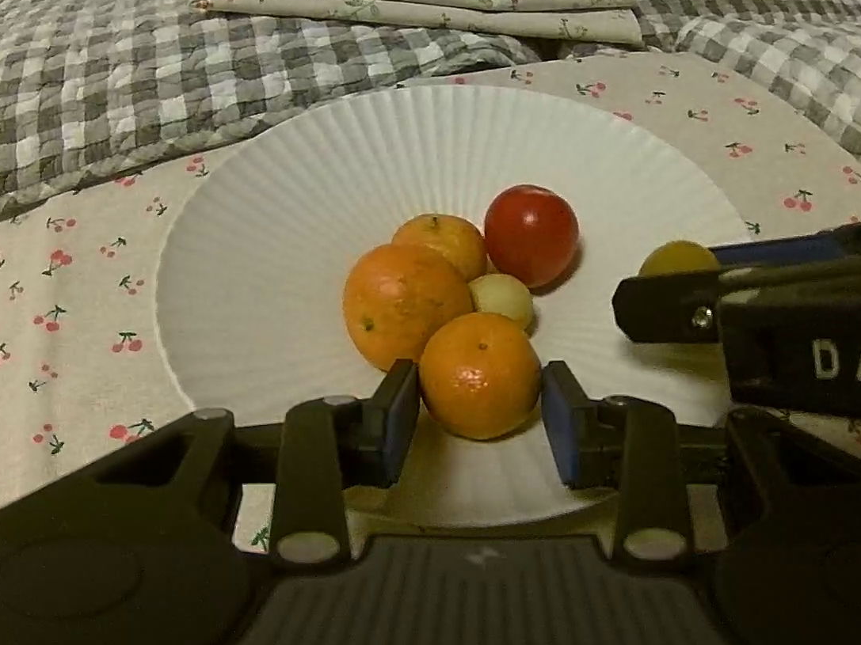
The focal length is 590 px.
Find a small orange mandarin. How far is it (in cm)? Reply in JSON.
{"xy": [479, 374], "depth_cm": 14.1}
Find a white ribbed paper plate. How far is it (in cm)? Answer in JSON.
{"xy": [299, 210], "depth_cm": 23.4}
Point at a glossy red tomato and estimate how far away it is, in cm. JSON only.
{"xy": [531, 236], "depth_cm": 21.2}
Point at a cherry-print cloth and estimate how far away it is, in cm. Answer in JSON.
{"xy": [14, 329], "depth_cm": 19.8}
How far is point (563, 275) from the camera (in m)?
0.23
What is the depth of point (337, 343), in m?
0.20
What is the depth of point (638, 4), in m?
0.41
